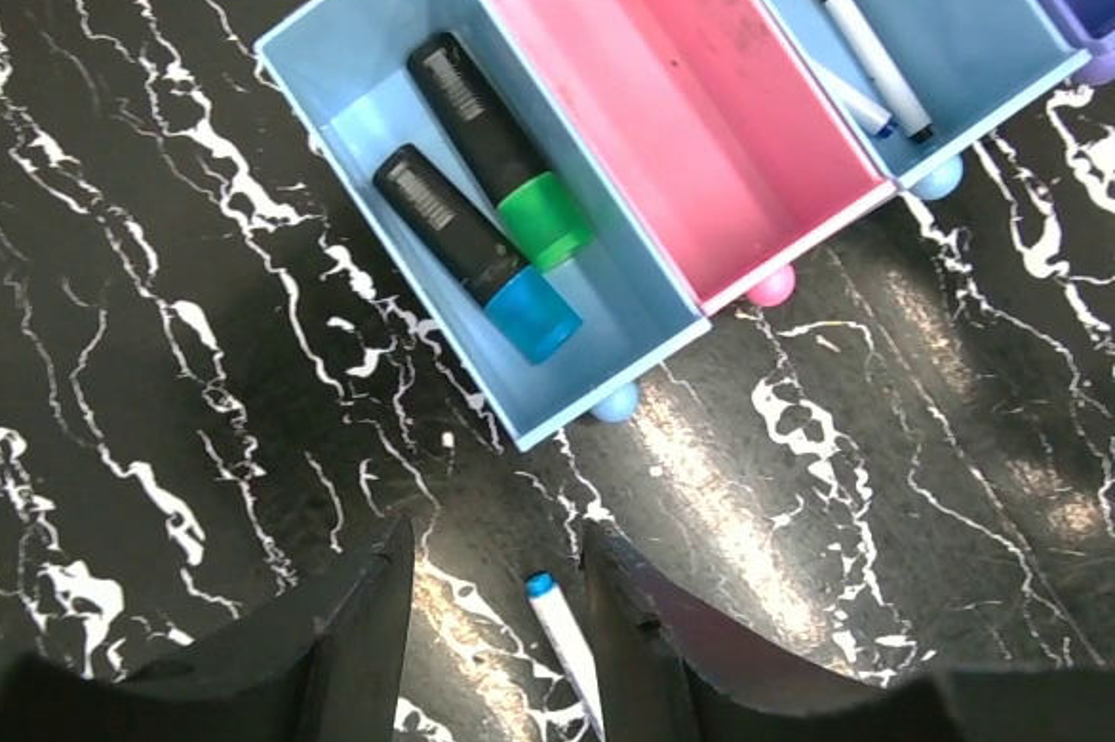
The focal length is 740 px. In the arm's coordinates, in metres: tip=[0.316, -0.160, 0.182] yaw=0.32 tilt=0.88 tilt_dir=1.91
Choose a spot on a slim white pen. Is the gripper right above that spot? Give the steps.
Slim white pen: pixel (547, 598)
Spot straight below the gripper: (512, 486)
Offset right in the image ≈ 0.015 m
Offset up in the image ≈ -0.046 m
Image right, in the arm's axes = (cos(yaw), sin(yaw)) = (cos(0.32), sin(0.32)) = (0.949, 0.315)
Image up, in the arm's axes = (-sin(yaw), cos(yaw)) = (-0.315, 0.949)
Move = offset right × image right + offset up × image up = 0.015 × (0.949, 0.315) + (-0.046) × (-0.315, 0.949) = (0.029, -0.039) m
Target = tip + move = (0.316, -0.160) + (0.029, -0.039) = (0.345, -0.199) m
Length of the move = √(0.029² + (-0.039)²) = 0.049 m
Lined up (within 0.02 m)? 0.049 ≥ 0.02, so no
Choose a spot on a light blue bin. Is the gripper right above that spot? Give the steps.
Light blue bin: pixel (339, 52)
Spot straight below the gripper: (512, 486)
Offset right in the image ≈ -0.067 m
Offset up in the image ≈ 0.167 m
Image right, in the arm's axes = (cos(yaw), sin(yaw)) = (cos(0.32), sin(0.32)) = (0.949, 0.315)
Image up, in the arm's axes = (-sin(yaw), cos(yaw)) = (-0.315, 0.949)
Move = offset right × image right + offset up × image up = -0.067 × (0.949, 0.315) + 0.167 × (-0.315, 0.949) = (-0.116, 0.137) m
Target = tip + move = (0.316, -0.160) + (-0.116, 0.137) = (0.200, -0.023) m
Length of the move = √((-0.116)² + 0.137²) = 0.180 m
Lined up (within 0.02 m)? 0.180 ≥ 0.02, so no
